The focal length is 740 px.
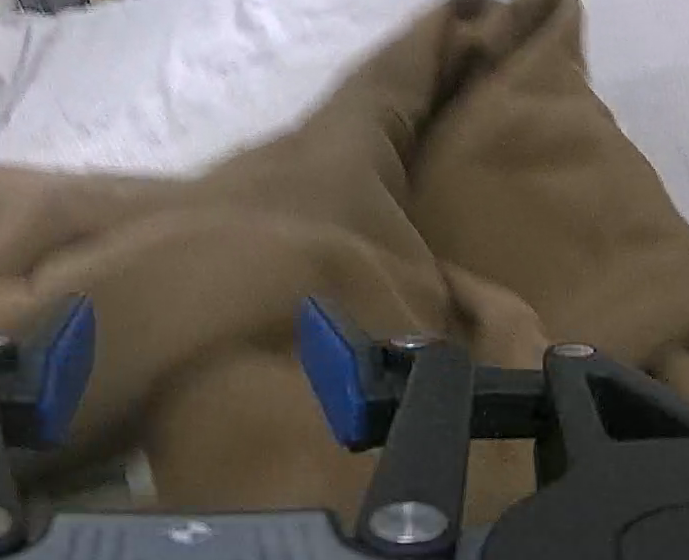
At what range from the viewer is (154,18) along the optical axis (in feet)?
2.983

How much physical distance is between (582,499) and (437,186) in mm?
312

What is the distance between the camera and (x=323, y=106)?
387 millimetres

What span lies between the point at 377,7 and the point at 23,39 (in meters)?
0.514

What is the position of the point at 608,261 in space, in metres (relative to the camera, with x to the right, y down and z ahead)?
(0.121, -0.005, 0.328)

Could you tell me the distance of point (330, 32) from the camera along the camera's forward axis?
2.478 feet

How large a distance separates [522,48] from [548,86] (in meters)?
0.037

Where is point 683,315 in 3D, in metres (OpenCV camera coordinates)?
(0.142, 0.020, 0.291)

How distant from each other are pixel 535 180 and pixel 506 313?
75 mm

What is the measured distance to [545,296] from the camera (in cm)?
33.4

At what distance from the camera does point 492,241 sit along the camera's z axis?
354 mm

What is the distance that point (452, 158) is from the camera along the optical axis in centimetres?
37.3

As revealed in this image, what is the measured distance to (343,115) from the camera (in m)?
0.378

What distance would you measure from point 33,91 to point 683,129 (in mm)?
763

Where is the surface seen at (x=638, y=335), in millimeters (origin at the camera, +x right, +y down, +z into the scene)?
(122, 27, 294)

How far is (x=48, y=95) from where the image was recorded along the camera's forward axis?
2.762 ft

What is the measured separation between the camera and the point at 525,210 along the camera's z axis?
1.155 feet

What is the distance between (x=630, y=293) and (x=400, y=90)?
0.533 ft
